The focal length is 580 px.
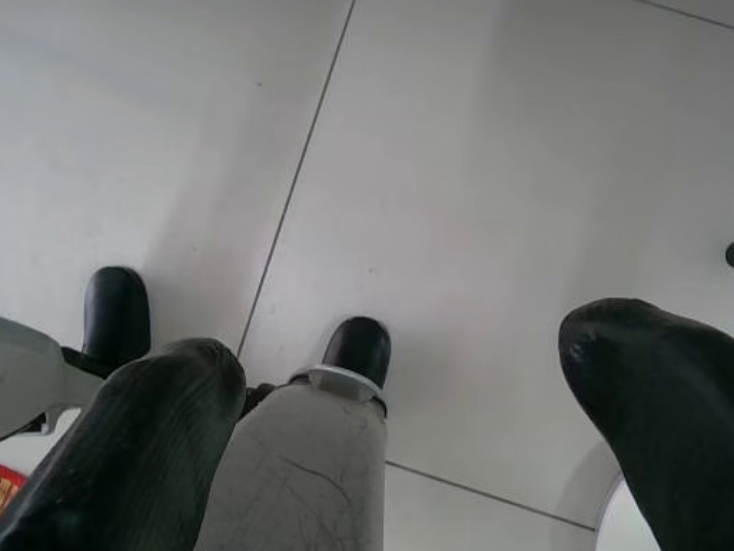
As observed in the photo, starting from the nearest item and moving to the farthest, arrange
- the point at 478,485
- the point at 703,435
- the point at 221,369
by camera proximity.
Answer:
the point at 703,435 < the point at 221,369 < the point at 478,485

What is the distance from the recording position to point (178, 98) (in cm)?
62.7

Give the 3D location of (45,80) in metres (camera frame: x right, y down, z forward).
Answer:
(-0.356, -0.215, 0.635)

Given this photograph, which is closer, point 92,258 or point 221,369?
point 221,369

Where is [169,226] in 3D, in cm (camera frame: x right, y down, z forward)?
(-21.3, -5.2, 62.1)

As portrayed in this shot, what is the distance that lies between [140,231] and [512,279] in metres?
0.40

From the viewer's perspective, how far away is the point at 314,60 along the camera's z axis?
0.62 metres

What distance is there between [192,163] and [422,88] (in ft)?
0.85

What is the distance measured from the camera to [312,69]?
621 mm

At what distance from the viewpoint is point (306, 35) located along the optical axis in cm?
62.2

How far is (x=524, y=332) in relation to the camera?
605 millimetres

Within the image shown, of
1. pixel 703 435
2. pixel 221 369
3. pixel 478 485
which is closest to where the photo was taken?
pixel 703 435

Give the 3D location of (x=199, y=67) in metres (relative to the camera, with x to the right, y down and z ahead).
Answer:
(-0.181, -0.224, 0.627)

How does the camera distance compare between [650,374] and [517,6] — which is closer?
[650,374]

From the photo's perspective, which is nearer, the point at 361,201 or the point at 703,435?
the point at 703,435

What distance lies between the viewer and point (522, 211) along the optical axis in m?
0.61

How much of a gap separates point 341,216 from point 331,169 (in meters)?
0.05

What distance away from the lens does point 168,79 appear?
629 mm

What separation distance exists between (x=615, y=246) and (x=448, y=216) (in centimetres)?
17.6

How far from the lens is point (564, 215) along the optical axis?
1.997 ft

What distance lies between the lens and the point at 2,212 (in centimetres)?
62.5

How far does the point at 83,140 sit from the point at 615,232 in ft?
1.90

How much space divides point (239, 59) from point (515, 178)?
0.32 m
